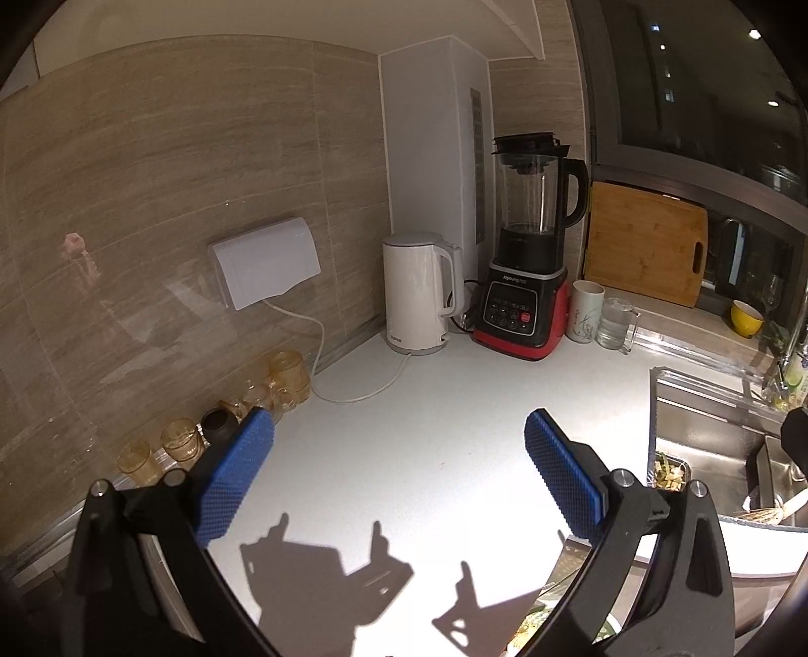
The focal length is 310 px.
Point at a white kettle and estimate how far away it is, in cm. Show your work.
Position in the image: (416, 295)
Opposite edges: (385, 294), (464, 291)
Apparent size = √((464 − 385)² + (294 − 291)²) = 79 px
Real size ≈ 17.1 cm
Distance = focal length × real size / apparent size = 310 × 17.1 / 79 = 67.1 cm
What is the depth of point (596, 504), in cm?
6.1
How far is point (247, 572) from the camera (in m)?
0.279
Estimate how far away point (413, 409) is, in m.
0.552
